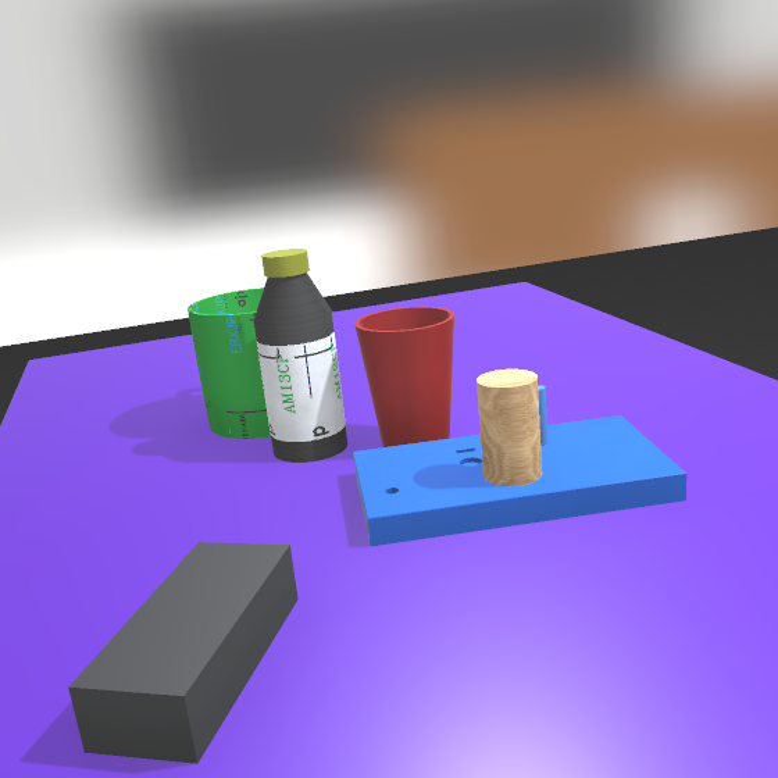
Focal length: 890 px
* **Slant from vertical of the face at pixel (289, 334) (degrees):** 0
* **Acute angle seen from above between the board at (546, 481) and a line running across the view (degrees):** 7
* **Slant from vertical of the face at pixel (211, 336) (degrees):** 0
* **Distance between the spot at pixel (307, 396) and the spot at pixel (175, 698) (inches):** 11.2
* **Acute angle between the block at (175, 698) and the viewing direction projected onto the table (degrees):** 16
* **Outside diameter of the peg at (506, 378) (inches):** 1.3
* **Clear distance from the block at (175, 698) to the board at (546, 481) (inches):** 2.3
